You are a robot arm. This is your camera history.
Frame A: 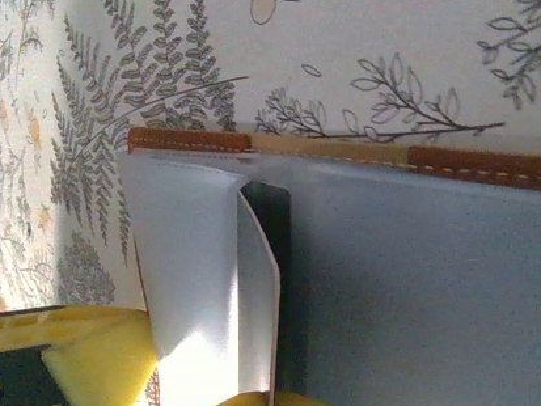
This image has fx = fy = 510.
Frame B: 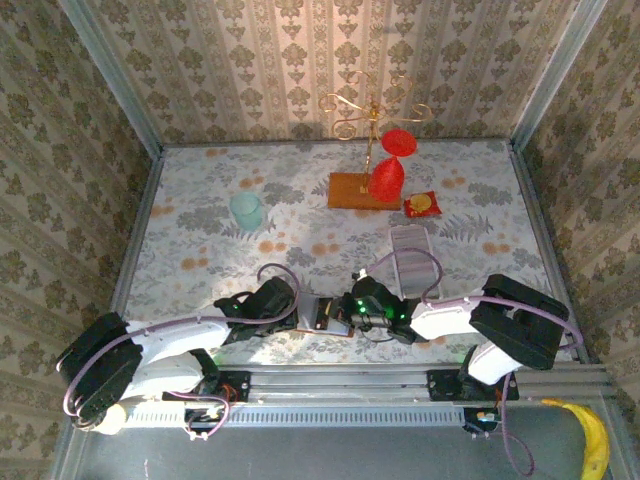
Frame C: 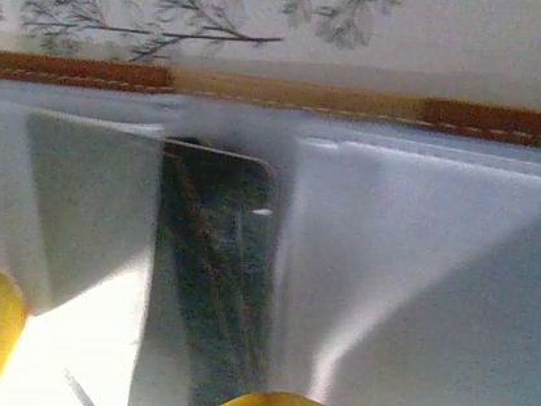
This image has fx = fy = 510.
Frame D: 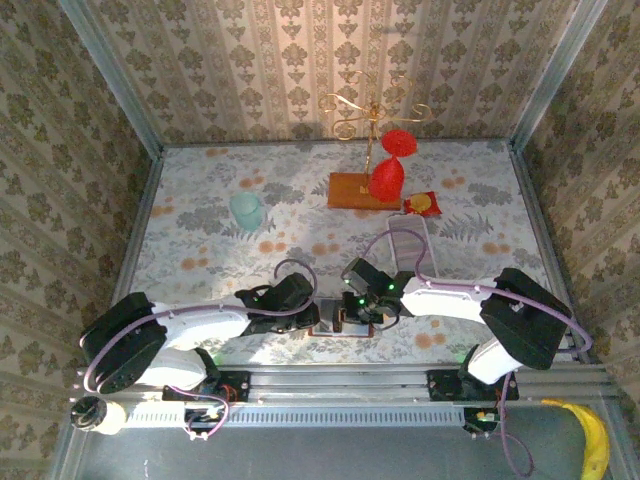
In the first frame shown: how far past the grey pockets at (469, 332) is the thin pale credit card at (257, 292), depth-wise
32 mm

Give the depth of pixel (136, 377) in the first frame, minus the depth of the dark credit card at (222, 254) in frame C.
57 mm

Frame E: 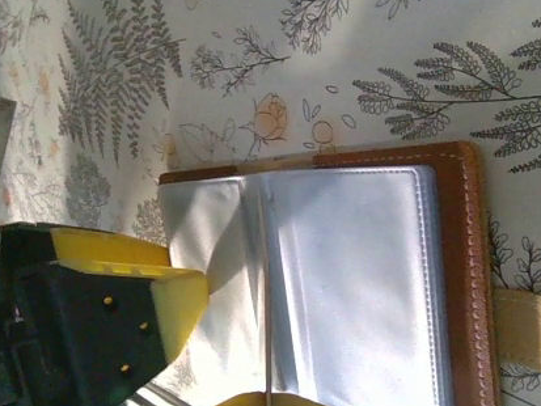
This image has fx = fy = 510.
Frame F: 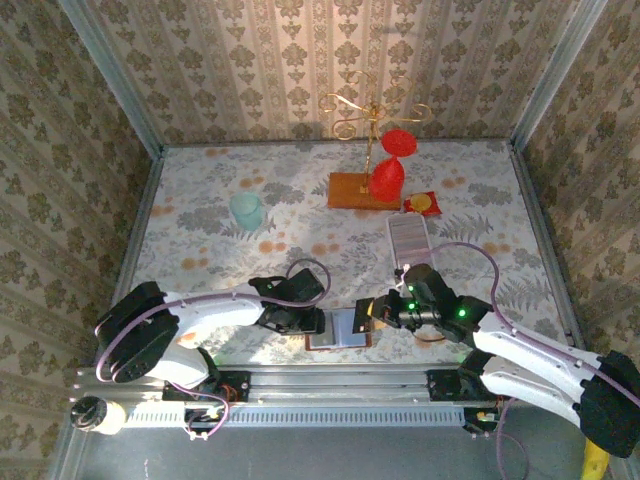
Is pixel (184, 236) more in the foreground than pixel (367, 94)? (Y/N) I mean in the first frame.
N

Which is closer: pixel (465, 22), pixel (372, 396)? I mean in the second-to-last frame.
Pixel (465, 22)

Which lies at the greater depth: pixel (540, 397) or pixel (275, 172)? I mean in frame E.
Pixel (275, 172)

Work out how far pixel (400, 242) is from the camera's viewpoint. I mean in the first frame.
85 mm

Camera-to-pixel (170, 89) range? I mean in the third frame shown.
95 mm

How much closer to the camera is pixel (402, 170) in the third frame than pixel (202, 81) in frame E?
139 mm

